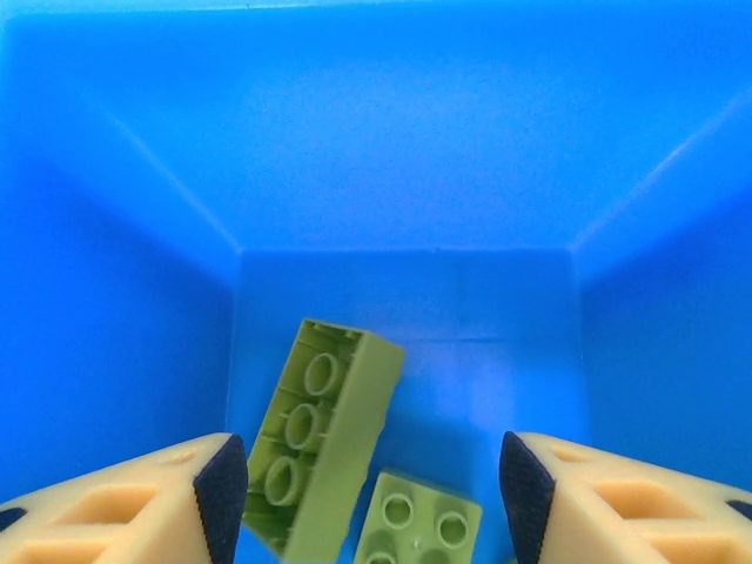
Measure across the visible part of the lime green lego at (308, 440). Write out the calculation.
Real size ≈ 3.5 cm
Endpoints: (262, 425), (369, 461)
Size in the image = √((369 − 262)² + (461 − 425)²) = 113 px
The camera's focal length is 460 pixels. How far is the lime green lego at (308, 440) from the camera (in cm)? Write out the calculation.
Distance = focal length × real size / size in the image = 460 × 3.5 / 113 = 14.2 cm
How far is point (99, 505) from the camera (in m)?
0.068
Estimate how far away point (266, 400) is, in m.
0.162
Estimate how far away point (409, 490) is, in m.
0.135
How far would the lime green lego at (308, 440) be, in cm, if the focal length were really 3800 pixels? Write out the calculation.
Distance = focal length × real size / size in the image = 3800 × 3.5 / 113 = 117.7 cm
